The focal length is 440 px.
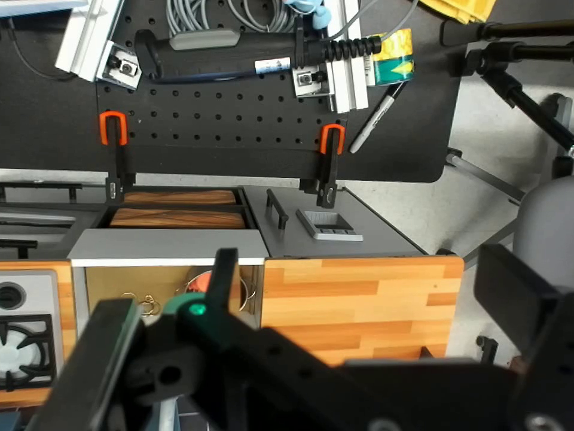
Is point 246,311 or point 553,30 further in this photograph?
point 246,311

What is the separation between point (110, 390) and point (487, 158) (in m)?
1.565

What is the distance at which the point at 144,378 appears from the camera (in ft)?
0.331

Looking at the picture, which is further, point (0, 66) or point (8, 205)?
point (8, 205)

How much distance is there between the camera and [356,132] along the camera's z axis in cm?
60.4

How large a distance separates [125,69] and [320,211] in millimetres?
615

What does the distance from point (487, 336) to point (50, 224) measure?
146.8cm

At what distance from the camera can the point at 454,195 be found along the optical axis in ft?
4.732

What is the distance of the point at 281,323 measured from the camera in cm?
82.0

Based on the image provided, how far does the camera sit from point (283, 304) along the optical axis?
0.808m

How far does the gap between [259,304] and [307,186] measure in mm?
295

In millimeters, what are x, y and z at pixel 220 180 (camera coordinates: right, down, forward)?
(-202, -106, 1326)

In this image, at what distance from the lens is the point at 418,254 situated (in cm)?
84.8

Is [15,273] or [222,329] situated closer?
[222,329]

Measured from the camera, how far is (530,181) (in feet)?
4.995

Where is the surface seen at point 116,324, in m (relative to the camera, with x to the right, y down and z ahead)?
(-0.041, 0.026, 0.104)

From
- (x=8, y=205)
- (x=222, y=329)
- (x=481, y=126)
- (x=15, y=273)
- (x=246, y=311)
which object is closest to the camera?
(x=222, y=329)

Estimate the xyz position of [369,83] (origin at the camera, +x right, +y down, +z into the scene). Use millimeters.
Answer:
(107, -171, 570)

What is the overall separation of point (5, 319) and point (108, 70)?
0.481m

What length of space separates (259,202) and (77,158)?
0.601 metres

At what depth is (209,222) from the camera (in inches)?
38.63

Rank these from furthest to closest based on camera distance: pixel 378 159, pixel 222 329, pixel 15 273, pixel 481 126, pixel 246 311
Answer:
pixel 481 126
pixel 246 311
pixel 15 273
pixel 378 159
pixel 222 329

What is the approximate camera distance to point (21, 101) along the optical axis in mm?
505
